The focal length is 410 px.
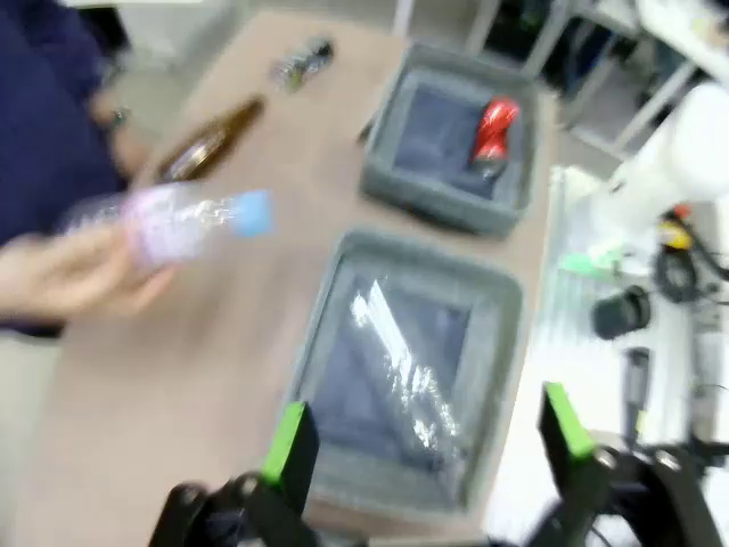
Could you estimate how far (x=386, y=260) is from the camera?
19.06 inches

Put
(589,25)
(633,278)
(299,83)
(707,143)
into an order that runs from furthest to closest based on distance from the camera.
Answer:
(589,25) → (633,278) → (299,83) → (707,143)

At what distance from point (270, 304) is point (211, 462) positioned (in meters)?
0.206

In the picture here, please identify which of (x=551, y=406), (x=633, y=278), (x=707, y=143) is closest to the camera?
(x=551, y=406)

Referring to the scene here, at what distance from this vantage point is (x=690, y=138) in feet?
1.315

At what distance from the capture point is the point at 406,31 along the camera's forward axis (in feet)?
5.276

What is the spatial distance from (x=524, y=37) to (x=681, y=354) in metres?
1.642

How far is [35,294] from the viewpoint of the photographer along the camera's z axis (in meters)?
0.264

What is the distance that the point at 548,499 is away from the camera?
1.986 ft

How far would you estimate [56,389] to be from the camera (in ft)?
1.387

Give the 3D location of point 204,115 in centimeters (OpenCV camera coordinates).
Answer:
(-26.5, -28.1, 56.9)

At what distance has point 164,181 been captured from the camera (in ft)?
1.601

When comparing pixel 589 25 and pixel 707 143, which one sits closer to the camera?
pixel 707 143

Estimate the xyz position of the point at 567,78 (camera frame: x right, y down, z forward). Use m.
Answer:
(0.966, -1.073, 1.689)

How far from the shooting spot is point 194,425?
442 millimetres

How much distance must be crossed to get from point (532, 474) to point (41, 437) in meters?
0.756

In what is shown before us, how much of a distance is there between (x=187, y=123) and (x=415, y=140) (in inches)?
14.12

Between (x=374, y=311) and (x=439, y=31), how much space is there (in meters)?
2.065

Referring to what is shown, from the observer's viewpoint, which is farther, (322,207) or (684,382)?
(684,382)

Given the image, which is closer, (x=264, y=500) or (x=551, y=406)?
(x=264, y=500)

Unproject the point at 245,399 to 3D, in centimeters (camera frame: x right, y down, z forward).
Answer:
(-15.1, 12.4, 46.1)

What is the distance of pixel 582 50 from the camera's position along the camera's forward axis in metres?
1.507

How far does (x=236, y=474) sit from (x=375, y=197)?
1.313 feet
